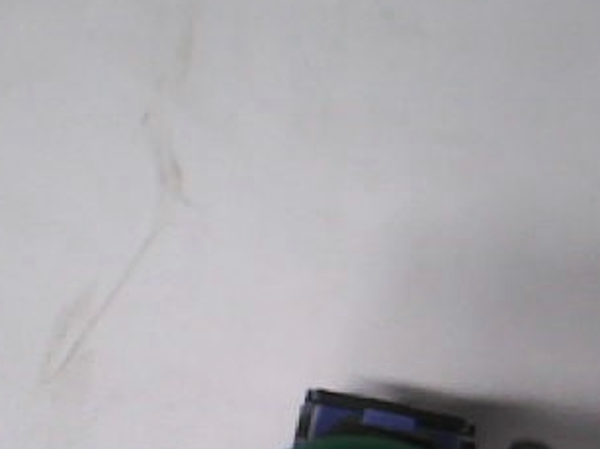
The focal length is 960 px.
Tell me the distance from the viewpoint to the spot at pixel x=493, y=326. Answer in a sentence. The distance from the camera to the spot at pixel x=493, y=326 is 187 mm.
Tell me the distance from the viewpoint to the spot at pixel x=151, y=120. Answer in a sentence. The distance from the camera to the spot at pixel x=151, y=120 is 208 mm.
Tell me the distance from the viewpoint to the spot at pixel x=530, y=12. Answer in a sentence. The distance from the camera to the spot at pixel x=530, y=12 is 193 mm.
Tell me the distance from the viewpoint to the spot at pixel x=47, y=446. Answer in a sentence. The distance from the camera to the spot at pixel x=47, y=446 is 202 mm.
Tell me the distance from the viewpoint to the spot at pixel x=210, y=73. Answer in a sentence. The distance from the camera to the spot at pixel x=210, y=73 is 206 mm.
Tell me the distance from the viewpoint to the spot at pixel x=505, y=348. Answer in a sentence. The distance from the camera to the spot at pixel x=505, y=348 is 186 mm.
